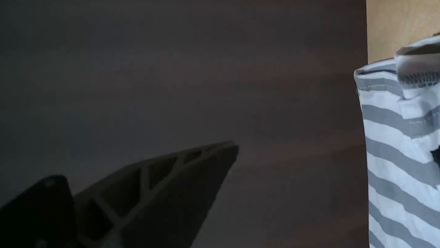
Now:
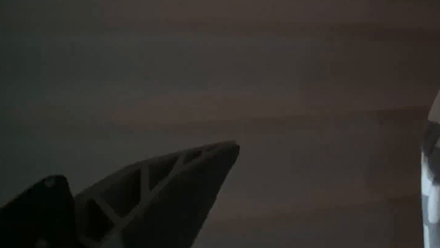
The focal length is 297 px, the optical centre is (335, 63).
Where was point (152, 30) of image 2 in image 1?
[108, 102]
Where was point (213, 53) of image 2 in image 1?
[167, 118]
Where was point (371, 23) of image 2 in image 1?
[317, 73]
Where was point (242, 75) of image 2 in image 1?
[196, 136]
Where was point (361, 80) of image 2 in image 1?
[311, 126]
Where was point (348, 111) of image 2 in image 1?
[302, 157]
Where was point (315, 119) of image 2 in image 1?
[270, 168]
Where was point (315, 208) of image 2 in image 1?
out of view
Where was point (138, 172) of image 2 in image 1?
on the gripper
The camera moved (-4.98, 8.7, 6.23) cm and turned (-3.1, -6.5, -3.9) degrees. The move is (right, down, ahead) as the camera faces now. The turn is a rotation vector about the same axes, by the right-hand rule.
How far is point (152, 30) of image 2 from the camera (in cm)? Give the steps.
In image 1: (108, 102)
Lens distortion: too large to triangulate
Estimated depth ≈ 57.6 cm
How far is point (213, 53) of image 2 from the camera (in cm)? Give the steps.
In image 1: (167, 118)
Lens distortion: too large to triangulate
Estimated depth ≈ 62.6 cm
